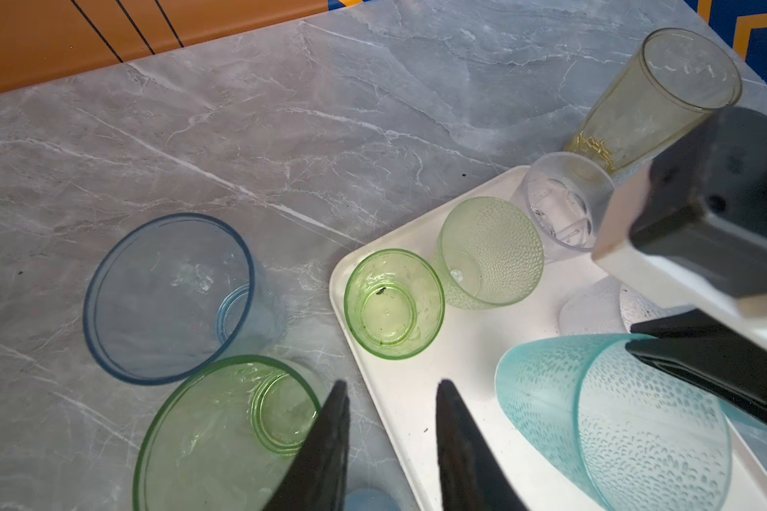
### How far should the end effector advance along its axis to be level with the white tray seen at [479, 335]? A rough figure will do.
166 mm

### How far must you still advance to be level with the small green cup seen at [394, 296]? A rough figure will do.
183 mm

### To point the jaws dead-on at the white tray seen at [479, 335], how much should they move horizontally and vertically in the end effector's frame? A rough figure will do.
right by 83 mm; down by 148 mm

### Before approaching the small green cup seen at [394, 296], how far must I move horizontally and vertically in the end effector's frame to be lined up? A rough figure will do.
right by 3 mm; down by 118 mm

